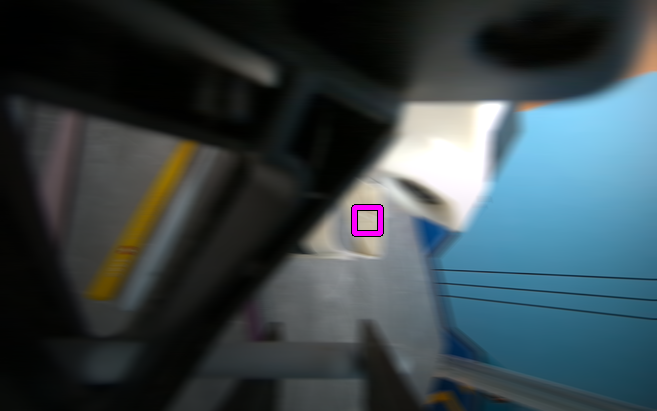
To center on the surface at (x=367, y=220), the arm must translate right.
